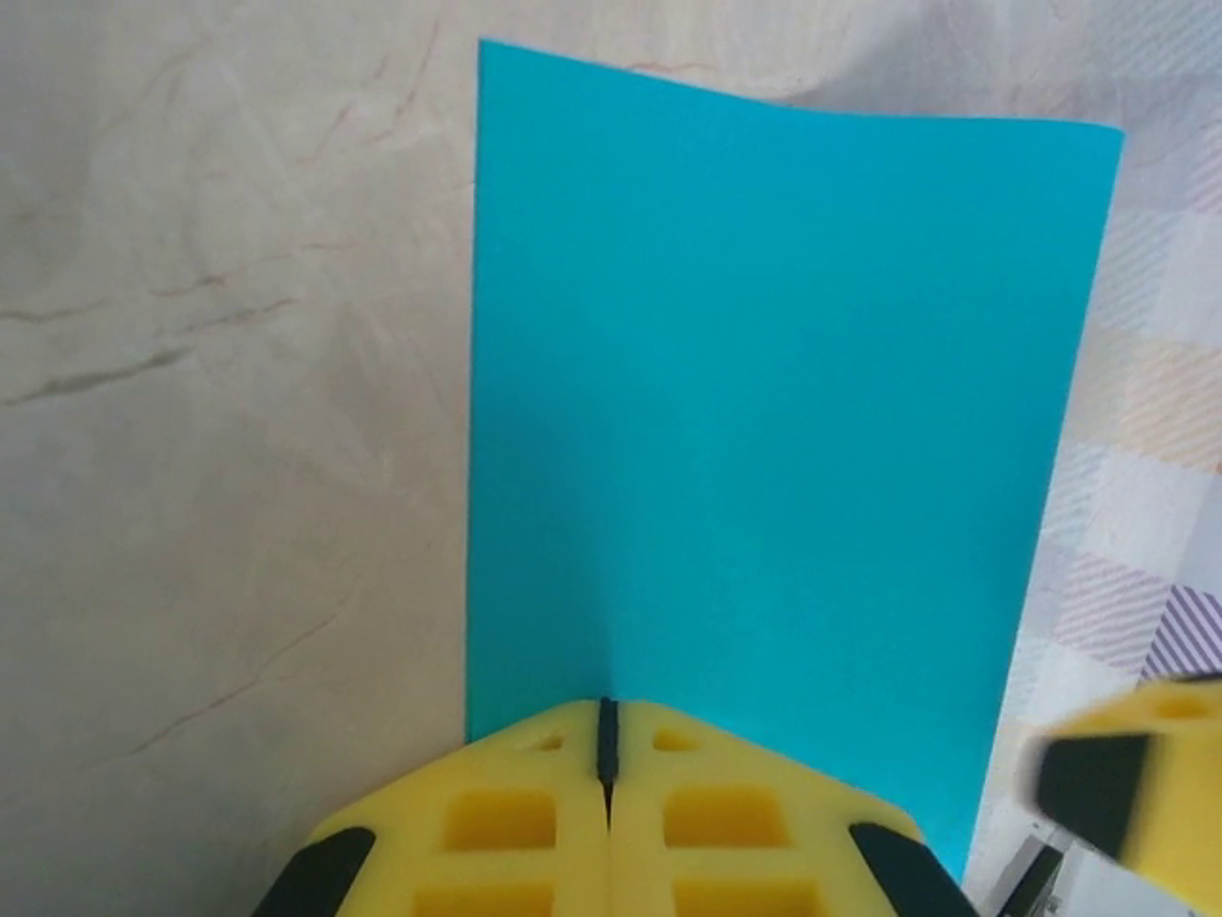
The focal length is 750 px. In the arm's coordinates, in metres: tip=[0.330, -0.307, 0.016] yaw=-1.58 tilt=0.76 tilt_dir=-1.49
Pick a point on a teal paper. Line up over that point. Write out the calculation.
Teal paper: pixel (774, 344)
Spot straight below the gripper: (599, 739)
Error right in the picture ~ 0.024 m
Error up in the picture ~ 0.046 m
Picture right, in the arm's axes = (cos(yaw), sin(yaw)) = (cos(-1.58), sin(-1.58)) = (-0.009, -1.000)
Picture up, in the arm's axes = (-sin(yaw), cos(yaw)) = (1.000, -0.009)
Move = error right * picture right + error up * picture up = 0.024 * (-0.009, -1.000) + 0.046 * (1.000, -0.009) = (0.046, -0.024) m
Target = tip + move = (0.330, -0.307) + (0.046, -0.024) = (0.376, -0.331) m
Length of the move = sqrt(0.046**2 + (-0.024)**2) = 0.052 m
Lined up before the move (within 0.02 m)? 0.052 >= 0.02, so no
